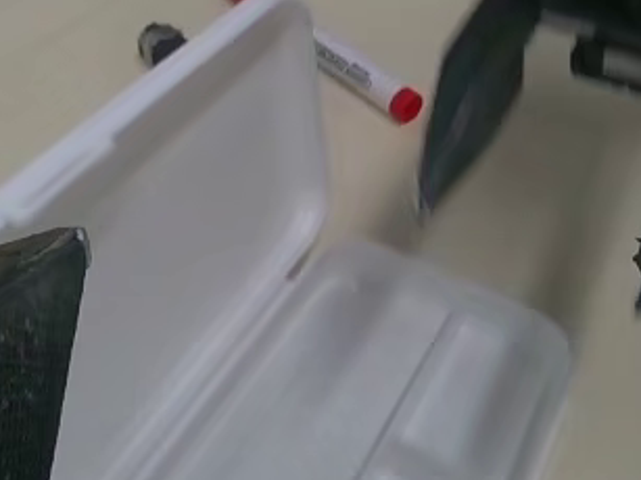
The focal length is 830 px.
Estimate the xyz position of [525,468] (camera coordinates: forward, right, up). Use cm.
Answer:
(23.2, 5.6, -6.2)

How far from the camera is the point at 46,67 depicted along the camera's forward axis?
1.139 feet

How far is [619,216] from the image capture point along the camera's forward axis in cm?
29.7

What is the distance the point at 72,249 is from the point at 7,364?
0.03 metres

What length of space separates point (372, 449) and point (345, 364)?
28 millimetres

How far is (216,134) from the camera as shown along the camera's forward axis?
207mm

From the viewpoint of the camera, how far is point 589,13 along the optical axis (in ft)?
0.63

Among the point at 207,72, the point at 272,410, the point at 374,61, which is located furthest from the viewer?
the point at 374,61

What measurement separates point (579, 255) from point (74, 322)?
22.0 cm

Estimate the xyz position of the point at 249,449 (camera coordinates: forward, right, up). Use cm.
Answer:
(22.9, -1.9, -5.7)

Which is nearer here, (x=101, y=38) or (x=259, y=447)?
(x=259, y=447)

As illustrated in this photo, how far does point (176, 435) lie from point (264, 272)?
5.6cm

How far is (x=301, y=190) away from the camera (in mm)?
254

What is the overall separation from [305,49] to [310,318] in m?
0.09

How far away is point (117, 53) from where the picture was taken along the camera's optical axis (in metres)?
0.36

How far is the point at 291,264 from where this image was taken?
0.27m

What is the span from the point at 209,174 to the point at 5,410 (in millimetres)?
138

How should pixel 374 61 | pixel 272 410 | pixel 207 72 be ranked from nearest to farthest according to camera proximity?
pixel 207 72, pixel 272 410, pixel 374 61

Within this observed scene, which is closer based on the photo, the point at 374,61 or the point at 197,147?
the point at 197,147

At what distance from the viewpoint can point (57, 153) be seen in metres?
0.16

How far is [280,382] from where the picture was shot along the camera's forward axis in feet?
0.80

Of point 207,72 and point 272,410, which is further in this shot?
point 272,410

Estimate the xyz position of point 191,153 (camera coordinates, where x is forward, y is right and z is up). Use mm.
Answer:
(200, -32, 21)
